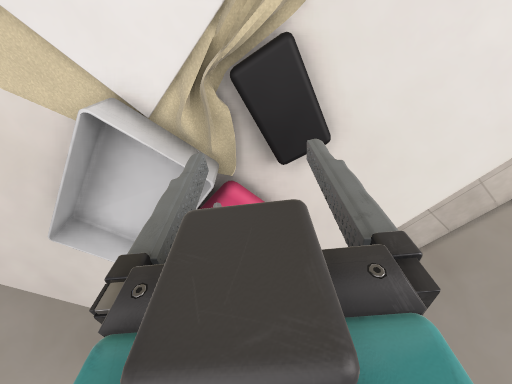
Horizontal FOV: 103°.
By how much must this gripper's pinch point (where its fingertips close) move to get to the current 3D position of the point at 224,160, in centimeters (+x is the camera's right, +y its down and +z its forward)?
(-4.1, -1.2, 10.4)

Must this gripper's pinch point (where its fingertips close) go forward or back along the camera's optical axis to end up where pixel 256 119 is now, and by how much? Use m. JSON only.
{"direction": "forward", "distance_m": 0.054}

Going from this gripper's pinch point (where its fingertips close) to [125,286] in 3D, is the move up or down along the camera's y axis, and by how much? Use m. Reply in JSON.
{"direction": "down", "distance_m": 0.057}

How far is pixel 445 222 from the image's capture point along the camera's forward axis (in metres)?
1.42

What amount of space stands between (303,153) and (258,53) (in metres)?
0.11

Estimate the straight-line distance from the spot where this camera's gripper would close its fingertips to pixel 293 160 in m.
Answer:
0.10

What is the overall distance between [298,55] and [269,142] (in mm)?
86

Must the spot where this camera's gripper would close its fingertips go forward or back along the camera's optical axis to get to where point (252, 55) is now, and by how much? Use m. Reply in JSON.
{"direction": "forward", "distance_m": 0.023}

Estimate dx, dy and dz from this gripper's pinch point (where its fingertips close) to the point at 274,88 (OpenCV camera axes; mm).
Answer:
(18, -72, 35)

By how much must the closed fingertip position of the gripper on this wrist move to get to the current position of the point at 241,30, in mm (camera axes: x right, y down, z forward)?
(-12, -111, 13)

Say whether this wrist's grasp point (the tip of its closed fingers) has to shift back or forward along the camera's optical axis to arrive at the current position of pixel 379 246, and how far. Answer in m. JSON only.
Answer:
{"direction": "back", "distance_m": 0.104}

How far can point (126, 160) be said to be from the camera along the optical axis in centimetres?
26.6

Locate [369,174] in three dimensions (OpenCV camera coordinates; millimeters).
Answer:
(159, -25, 289)

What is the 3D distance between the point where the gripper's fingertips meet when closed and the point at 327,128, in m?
0.11

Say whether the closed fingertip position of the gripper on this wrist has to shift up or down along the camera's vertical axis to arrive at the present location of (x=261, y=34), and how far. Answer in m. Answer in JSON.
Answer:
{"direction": "up", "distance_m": 0.120}

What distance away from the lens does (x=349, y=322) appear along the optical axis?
4.7cm

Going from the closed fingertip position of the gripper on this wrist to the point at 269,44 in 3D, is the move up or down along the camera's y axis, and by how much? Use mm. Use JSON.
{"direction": "up", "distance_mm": 103}

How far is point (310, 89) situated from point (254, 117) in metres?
0.06

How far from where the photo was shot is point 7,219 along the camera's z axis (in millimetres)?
328

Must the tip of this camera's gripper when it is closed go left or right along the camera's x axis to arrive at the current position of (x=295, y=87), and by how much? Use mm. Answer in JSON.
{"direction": "right", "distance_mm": 39}
